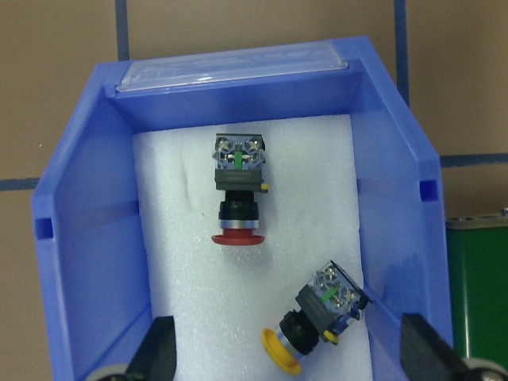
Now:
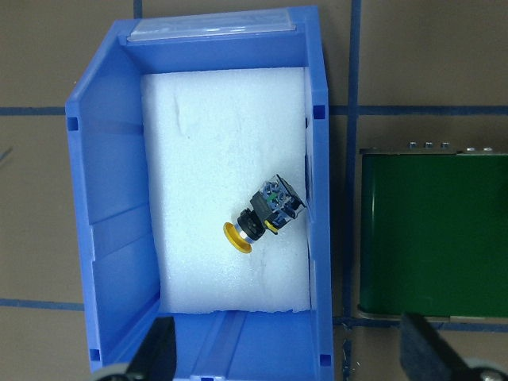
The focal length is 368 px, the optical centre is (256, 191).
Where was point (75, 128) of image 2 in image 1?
[49, 234]
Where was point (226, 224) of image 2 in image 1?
[265, 332]
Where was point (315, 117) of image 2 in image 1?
[423, 199]
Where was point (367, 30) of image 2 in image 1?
[419, 65]
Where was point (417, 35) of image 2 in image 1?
[480, 69]
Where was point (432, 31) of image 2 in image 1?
[497, 64]
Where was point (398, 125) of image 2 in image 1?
[465, 180]
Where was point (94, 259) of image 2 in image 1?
out of view
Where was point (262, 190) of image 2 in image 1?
[312, 284]
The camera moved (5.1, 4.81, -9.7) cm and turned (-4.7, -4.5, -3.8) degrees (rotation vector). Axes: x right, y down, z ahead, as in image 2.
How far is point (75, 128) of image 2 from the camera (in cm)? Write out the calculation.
Same point in image 1: (49, 234)
Lens distortion: small
Without the rotation = (49, 234) rotated by (4.7, 4.5, 3.8) degrees = (85, 190)
Parallax in y = 190 − 128 = 62 px
Pixels from centre = 190 − 191 = -1 px
Depth = (focal length × move down − pixels from centre × move ahead) / parallax = (368 × 4.81 − (-1) × (-9.7)) / 62 = (1770.08 − 9.7) / 62 = 1760.38 / 62 = 28.4 cm
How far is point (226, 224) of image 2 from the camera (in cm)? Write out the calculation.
Same point in image 1: (265, 332)
Lens distortion: small
Without the rotation = (265, 332) rotated by (4.7, 4.5, 3.8) degrees = (285, 300)
Parallax in y = 300 − 224 = 76 px
Pixels from centre = 300 − 191 = 109 px
Depth = (focal length × move down − pixels from centre × move ahead) / parallax = (368 × 4.81 − 109 × (-9.7)) / 76 = (1770.08 − (-1057.3)) / 76 = 2827.38 / 76 = 37.2 cm
